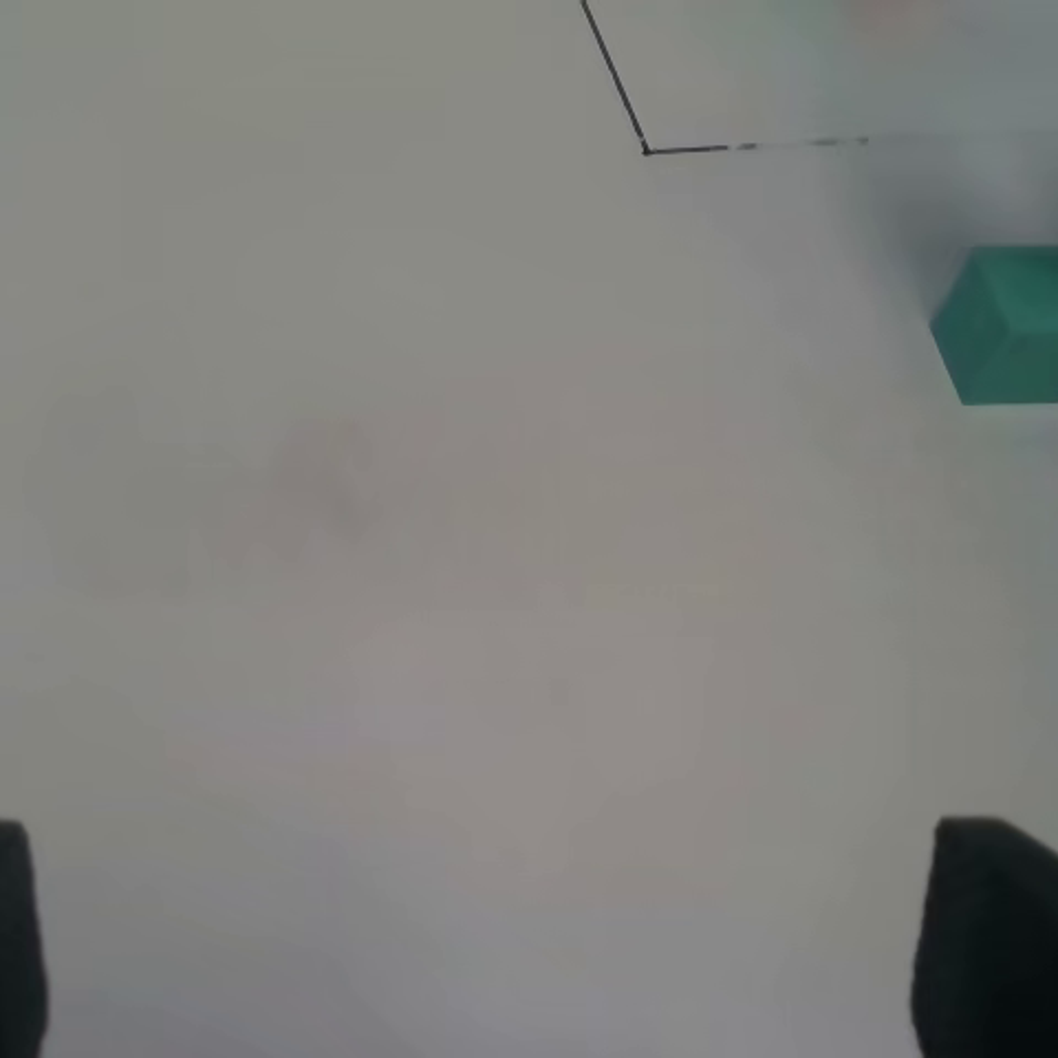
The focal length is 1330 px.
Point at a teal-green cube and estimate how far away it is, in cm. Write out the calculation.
Location: (1026, 320)
Endpoints: (1024, 247), (1024, 402)
Apparent span = 402 − 247 = 155 px
Physical span ≈ 5.4 cm
Distance = focal length × physical span / apparent span = 1330 × 5.4 / 155 = 46.3 cm
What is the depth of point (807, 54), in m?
0.593
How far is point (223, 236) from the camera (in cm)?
49.2
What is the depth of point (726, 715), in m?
0.395
